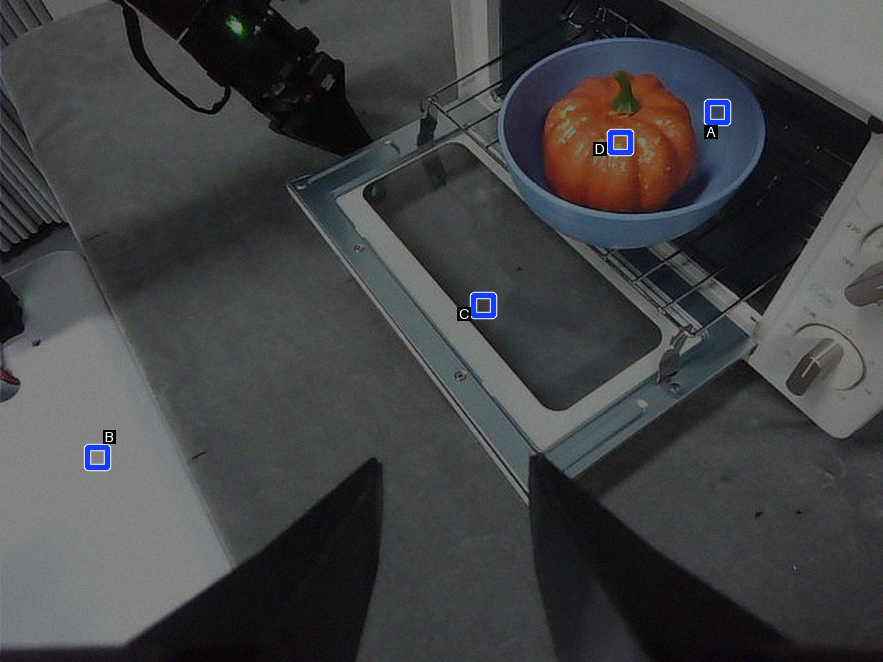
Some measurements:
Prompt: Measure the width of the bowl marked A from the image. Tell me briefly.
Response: Around 13.3 centimeters across.

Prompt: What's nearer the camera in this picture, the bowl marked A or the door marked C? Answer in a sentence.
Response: The bowl is in front.

